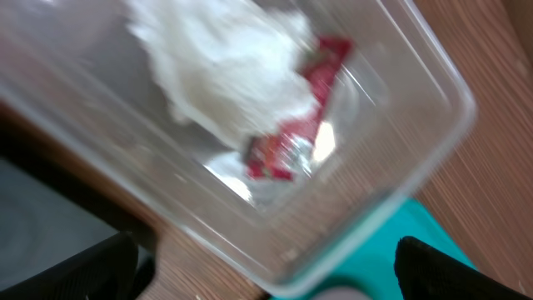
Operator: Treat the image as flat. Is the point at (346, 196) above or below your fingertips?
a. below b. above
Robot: b.
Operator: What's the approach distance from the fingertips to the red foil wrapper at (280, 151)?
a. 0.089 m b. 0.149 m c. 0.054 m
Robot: b.
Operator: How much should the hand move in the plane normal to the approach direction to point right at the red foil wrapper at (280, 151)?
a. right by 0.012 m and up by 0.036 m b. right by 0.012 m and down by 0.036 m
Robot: b.
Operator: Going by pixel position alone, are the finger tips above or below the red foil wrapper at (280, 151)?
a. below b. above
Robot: a.
